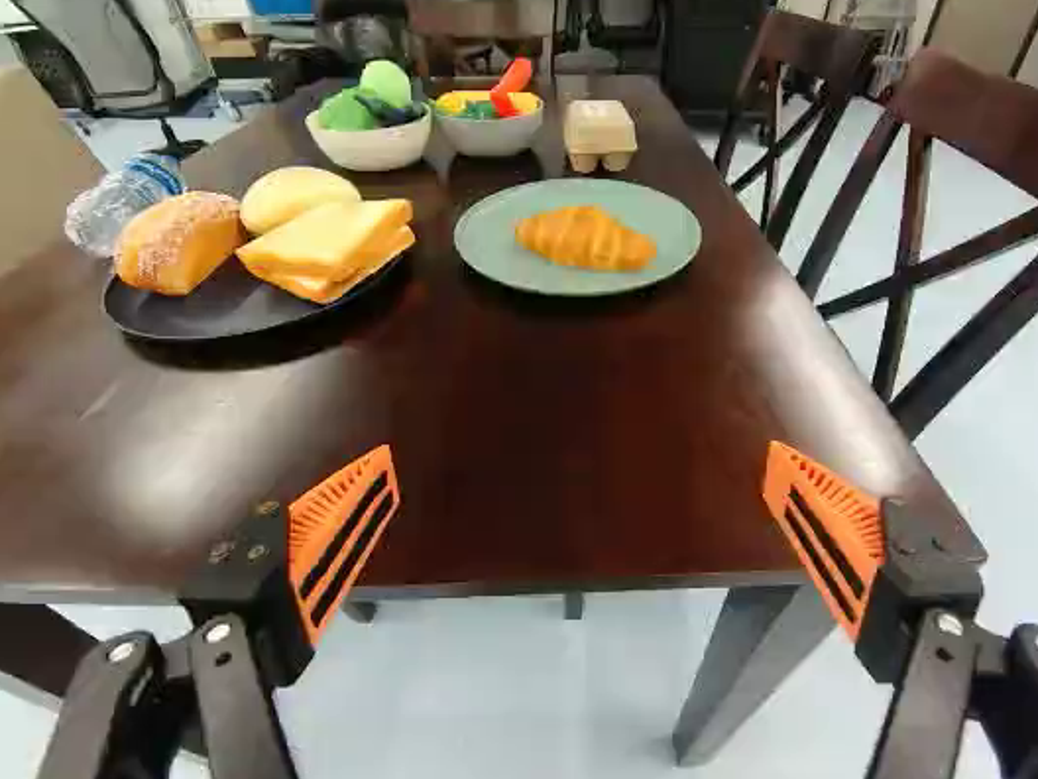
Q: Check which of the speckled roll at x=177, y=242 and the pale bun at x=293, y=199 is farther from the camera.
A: The pale bun
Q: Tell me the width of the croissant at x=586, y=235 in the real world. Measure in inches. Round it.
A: 2 inches
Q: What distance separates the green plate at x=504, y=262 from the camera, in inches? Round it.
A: 18 inches
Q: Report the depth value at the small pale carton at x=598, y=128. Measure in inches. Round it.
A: 24 inches
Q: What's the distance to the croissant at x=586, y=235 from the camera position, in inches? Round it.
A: 17 inches
